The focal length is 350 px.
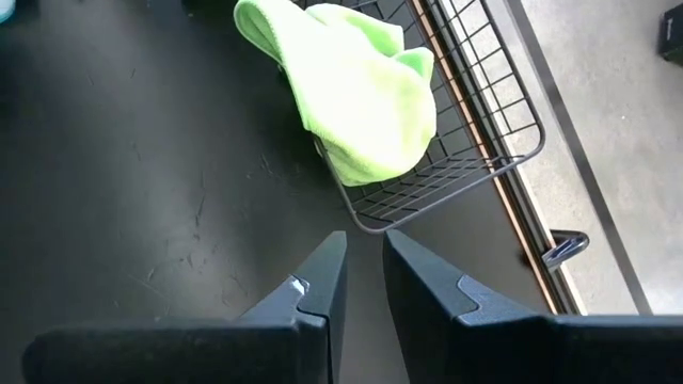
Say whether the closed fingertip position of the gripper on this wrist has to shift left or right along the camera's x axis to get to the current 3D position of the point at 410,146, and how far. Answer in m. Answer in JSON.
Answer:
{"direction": "right", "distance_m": 0.068}

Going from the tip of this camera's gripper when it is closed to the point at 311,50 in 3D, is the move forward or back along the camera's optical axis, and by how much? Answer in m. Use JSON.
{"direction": "forward", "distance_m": 0.157}

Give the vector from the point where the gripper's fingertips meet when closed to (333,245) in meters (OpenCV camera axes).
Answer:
(-0.012, -0.004, -0.016)

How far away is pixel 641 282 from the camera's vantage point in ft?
5.25

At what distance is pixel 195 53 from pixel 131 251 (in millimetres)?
231

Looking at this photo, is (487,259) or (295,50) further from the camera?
(487,259)

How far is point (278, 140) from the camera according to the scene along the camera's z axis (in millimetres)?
410

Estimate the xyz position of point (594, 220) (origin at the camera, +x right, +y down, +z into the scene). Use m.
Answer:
(1.174, 0.137, 1.575)

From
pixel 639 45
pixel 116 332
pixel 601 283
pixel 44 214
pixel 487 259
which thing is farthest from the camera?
pixel 639 45

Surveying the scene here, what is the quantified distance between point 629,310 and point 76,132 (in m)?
2.09

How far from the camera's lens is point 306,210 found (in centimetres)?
40.9

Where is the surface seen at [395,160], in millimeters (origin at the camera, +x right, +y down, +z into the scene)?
(59, -32, 368)

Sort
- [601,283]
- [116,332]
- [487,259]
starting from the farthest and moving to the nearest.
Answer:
1. [601,283]
2. [487,259]
3. [116,332]

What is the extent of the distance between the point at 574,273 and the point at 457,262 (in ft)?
4.63

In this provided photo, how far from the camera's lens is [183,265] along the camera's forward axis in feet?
1.22

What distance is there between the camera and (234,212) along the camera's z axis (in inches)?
15.33

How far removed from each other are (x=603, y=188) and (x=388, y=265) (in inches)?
76.71

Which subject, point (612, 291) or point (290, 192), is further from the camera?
point (612, 291)

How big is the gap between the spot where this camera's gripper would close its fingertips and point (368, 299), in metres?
0.33

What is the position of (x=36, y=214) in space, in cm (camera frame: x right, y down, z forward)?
(-30.4, 2.5, 34.5)

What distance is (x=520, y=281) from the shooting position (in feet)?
1.53

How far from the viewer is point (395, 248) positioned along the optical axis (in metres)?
0.09

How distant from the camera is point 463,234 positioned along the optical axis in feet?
1.49

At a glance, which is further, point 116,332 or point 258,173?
point 258,173

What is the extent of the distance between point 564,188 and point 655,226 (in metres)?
0.56

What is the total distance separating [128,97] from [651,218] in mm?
2176

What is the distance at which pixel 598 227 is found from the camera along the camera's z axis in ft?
5.17
